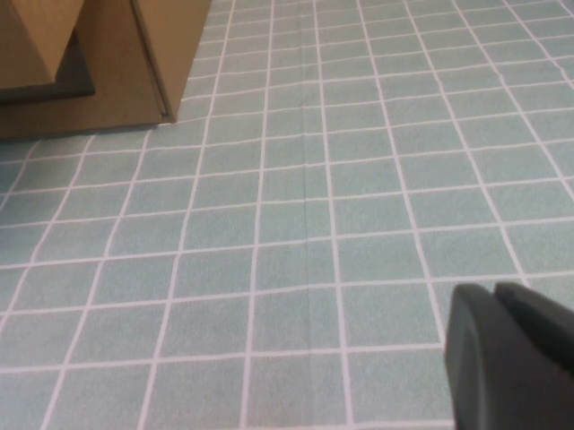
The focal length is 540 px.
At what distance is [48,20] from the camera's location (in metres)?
0.258

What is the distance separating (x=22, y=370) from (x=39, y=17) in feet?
0.578

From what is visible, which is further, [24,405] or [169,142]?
[169,142]

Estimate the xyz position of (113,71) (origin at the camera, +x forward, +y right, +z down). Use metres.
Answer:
(0.432, -0.132, -0.119)

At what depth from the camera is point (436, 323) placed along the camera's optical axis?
27.4 cm

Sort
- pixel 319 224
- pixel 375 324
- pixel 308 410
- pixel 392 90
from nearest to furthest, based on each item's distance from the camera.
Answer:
pixel 308 410, pixel 375 324, pixel 319 224, pixel 392 90

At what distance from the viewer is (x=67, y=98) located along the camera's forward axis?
0.446 meters

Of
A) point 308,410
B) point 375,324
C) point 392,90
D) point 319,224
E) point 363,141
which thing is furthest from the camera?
point 392,90

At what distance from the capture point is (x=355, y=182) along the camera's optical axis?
1.217 ft

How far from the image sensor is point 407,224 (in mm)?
332

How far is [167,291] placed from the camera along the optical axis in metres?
0.315

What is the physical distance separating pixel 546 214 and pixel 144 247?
246mm

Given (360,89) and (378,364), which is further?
(360,89)

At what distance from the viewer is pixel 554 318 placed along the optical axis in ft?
0.293

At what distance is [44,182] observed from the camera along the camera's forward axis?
1.373ft

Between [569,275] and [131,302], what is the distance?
9.40 inches

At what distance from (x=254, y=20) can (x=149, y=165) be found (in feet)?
0.951

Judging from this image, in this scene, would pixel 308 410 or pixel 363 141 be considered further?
pixel 363 141

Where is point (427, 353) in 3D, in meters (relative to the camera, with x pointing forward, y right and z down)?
(0.262, 0.071, 0.064)

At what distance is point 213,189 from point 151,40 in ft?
0.444

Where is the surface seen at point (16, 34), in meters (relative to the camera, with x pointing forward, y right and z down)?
(0.243, -0.117, -0.083)

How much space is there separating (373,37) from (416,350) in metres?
0.379

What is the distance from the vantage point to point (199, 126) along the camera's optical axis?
456 millimetres
